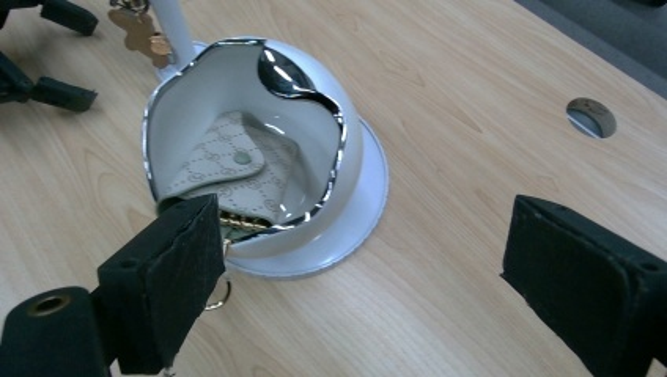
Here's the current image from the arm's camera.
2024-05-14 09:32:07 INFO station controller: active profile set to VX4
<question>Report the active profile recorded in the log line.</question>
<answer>The active profile is VX4.</answer>
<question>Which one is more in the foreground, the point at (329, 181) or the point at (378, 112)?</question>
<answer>the point at (329, 181)</answer>
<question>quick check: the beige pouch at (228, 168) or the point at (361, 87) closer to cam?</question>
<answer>the beige pouch at (228, 168)</answer>
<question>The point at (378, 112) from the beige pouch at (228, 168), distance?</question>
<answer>around 17.4 centimetres</answer>
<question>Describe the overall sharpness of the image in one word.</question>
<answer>Soft</answer>
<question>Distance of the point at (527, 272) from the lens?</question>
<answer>around 8.7 centimetres</answer>
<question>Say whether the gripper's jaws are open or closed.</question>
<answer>Open</answer>
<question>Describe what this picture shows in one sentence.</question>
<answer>A robot gripper's black jaws are over a light wood-grain table, where a patterned beige pouch sits inside a round white holder with a shiny silver rim.</answer>
